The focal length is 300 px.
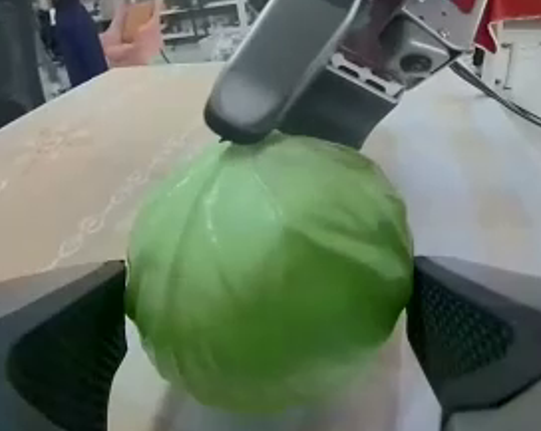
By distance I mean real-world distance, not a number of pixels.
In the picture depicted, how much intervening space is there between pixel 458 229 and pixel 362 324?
0.301 ft

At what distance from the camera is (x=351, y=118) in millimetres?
167

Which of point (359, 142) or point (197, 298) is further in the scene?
point (359, 142)

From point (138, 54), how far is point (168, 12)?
75.22 inches

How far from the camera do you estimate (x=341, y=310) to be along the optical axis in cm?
9.6

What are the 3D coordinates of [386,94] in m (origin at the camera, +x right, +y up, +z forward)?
(0.070, 0.068, 0.161)

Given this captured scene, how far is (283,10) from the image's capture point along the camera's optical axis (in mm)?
93

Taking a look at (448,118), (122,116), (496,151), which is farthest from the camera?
(122,116)

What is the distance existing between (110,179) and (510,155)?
30.0cm

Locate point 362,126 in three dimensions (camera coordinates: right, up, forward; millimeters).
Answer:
(55, 50, 168)

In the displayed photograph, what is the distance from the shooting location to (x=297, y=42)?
0.314 ft

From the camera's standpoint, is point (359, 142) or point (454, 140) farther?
point (454, 140)

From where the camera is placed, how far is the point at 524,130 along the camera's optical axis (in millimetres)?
204

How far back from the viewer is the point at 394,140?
8.69 inches

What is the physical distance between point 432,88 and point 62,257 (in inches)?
13.82

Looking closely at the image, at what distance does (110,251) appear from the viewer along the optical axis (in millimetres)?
167

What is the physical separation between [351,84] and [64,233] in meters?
0.203

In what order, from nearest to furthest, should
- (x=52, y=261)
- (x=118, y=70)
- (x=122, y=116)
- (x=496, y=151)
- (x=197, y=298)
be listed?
(x=197, y=298), (x=52, y=261), (x=496, y=151), (x=122, y=116), (x=118, y=70)

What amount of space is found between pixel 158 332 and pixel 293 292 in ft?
0.157

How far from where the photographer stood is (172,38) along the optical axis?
4.146 meters

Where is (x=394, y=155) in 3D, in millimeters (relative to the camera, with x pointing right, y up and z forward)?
(90, 39, 207)

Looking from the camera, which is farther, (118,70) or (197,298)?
(118,70)

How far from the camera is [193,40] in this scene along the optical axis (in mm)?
4096
